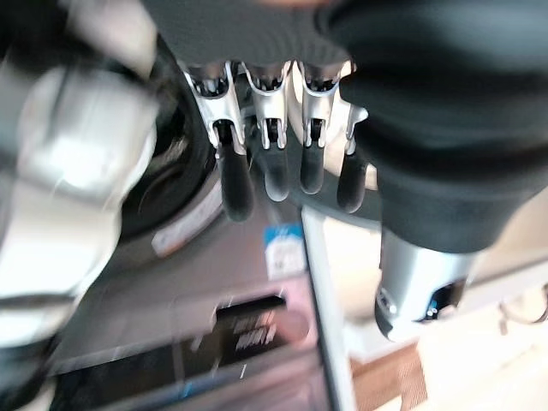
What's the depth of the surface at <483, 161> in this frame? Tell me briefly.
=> I'd estimate 0.062 m.
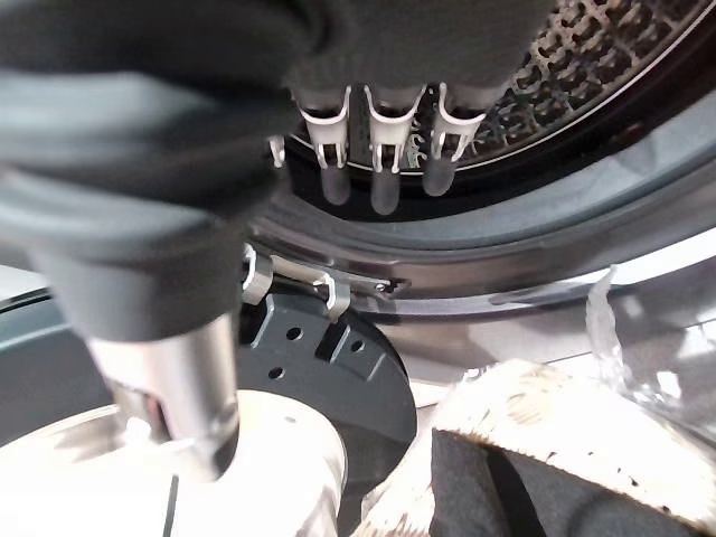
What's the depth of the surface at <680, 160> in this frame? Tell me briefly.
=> I'd estimate 0.221 m.
